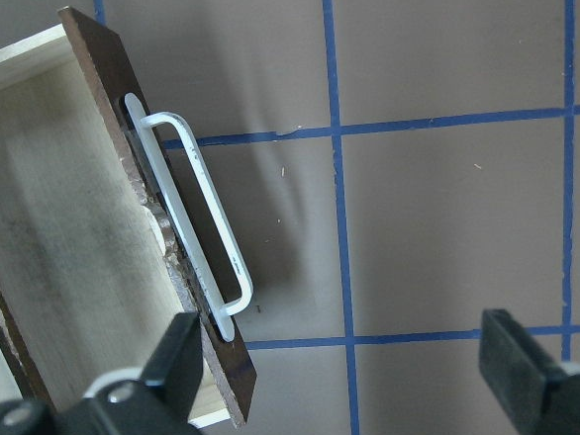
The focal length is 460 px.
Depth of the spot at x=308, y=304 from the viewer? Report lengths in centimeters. around 52.3 cm
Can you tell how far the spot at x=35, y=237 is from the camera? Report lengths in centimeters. around 43.1 cm
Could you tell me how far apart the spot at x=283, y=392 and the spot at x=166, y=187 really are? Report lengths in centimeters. around 31.3 cm
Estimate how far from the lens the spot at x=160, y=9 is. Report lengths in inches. around 18.8 in
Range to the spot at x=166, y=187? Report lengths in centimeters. around 35.0 cm
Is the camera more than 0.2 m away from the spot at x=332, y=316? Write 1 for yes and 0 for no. 1
